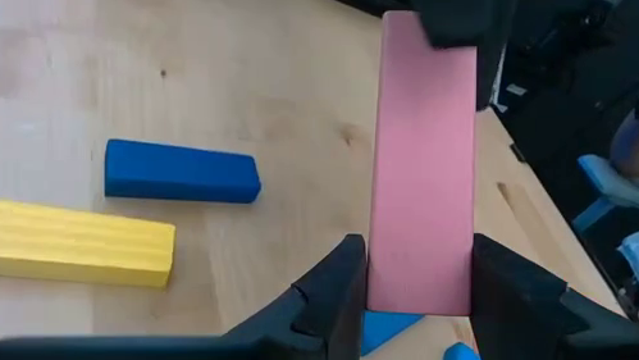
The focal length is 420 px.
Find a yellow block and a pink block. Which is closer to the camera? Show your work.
Yellow block: at (26, 240), depth ≈ 14.8 cm
Pink block: at (420, 237), depth ≈ 9.6 cm
Compare the depths: 9.6 < 14.8
Closer to the camera: pink block
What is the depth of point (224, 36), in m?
0.312
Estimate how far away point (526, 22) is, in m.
0.736
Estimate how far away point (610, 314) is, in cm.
6.5
